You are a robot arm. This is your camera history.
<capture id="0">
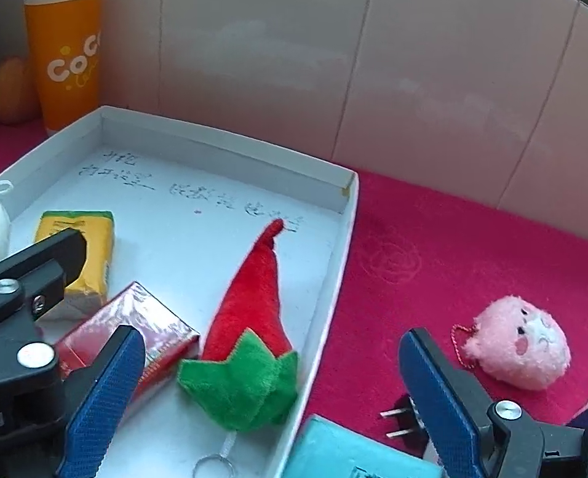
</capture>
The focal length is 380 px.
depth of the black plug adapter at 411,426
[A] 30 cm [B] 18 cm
B
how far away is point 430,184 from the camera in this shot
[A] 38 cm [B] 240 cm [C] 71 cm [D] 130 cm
A
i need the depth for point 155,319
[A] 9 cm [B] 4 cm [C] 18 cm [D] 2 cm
C
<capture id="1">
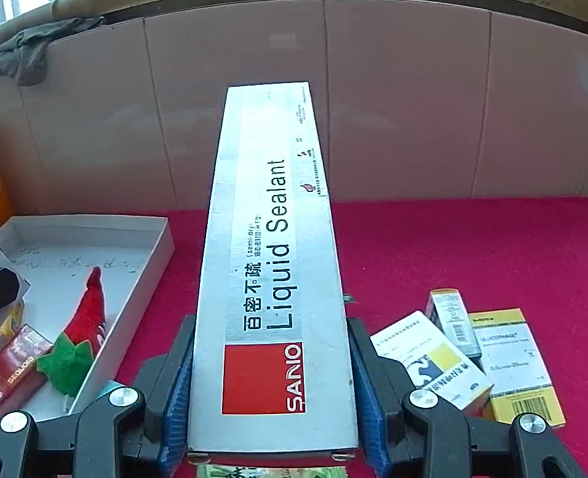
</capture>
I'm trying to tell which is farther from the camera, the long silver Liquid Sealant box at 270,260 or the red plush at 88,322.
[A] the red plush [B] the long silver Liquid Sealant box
A
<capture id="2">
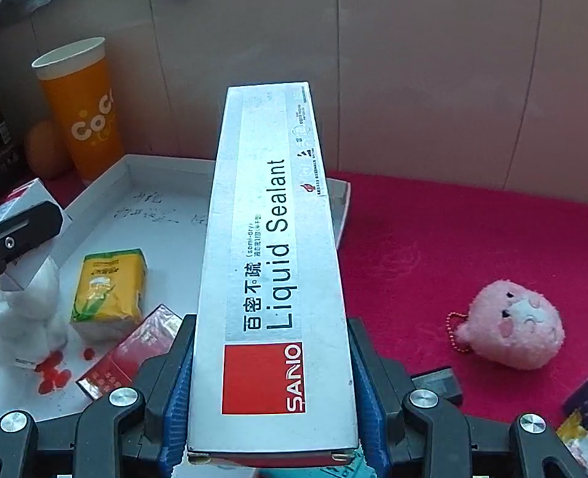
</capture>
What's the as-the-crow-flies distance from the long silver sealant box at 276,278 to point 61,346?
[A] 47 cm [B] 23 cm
B
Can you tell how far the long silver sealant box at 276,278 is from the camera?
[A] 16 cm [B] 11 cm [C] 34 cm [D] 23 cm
B
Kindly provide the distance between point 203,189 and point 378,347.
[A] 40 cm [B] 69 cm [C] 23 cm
C
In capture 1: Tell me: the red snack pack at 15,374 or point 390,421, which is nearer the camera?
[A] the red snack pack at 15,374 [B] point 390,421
B
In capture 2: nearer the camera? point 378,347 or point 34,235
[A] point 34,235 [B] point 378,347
A
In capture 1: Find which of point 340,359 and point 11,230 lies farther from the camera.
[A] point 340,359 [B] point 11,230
B
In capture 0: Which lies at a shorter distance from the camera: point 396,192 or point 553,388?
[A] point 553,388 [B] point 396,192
A
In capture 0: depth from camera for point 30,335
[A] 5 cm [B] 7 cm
B
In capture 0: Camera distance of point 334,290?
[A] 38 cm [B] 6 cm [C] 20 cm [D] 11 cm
C
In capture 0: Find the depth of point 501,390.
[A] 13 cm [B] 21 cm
B
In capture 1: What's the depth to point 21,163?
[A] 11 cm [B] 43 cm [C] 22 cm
B
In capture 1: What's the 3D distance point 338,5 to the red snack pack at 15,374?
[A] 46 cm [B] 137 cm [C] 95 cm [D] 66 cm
A
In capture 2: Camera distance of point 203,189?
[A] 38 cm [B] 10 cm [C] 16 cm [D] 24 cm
A
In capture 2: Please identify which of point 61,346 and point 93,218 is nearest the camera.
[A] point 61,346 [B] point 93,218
A
